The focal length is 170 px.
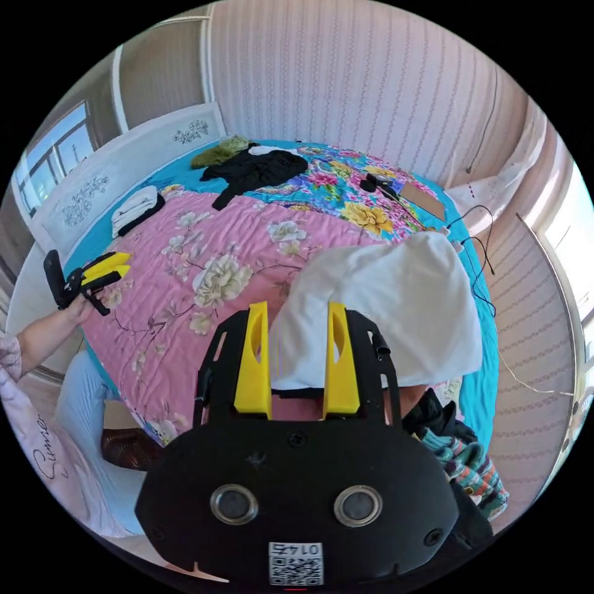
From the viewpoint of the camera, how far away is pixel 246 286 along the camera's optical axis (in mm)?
407

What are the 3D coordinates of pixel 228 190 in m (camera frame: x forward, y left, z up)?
(0.600, 0.293, 0.468)

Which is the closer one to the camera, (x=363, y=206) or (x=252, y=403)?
(x=252, y=403)

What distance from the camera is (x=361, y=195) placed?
0.637 m

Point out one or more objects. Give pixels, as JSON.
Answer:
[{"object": "striped knit", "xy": [473, 467]}, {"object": "white long sleeve", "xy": [396, 309]}, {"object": "headboard", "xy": [93, 185]}]

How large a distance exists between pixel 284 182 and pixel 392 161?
99.7 centimetres

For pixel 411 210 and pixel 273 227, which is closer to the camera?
pixel 273 227

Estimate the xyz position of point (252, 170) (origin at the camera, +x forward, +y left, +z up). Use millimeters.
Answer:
(669, 221, 633)

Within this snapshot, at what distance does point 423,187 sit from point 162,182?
1.681m

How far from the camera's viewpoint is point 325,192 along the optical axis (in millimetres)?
632

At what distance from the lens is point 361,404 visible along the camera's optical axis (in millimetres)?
59

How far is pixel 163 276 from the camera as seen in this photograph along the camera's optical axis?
41.7cm

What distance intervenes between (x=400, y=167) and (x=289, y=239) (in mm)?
1280

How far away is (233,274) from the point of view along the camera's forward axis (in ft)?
1.388

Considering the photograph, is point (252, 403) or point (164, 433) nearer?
point (252, 403)

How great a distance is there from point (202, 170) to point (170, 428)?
3.934 ft

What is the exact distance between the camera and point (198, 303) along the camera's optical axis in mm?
384

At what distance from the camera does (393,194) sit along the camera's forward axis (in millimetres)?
685
